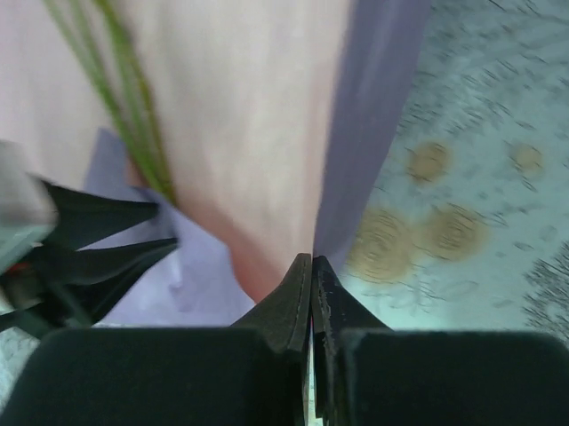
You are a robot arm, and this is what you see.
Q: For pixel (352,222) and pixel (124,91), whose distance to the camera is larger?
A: pixel (124,91)
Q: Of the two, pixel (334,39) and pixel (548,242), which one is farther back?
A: pixel (334,39)
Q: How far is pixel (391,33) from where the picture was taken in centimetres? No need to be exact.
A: 19 centimeters
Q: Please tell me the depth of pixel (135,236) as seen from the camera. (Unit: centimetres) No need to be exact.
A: 32 centimeters
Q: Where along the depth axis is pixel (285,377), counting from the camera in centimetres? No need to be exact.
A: 5 centimeters
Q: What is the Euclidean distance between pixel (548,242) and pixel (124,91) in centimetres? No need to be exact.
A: 30 centimeters
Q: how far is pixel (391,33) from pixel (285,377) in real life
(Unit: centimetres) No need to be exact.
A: 19 centimeters
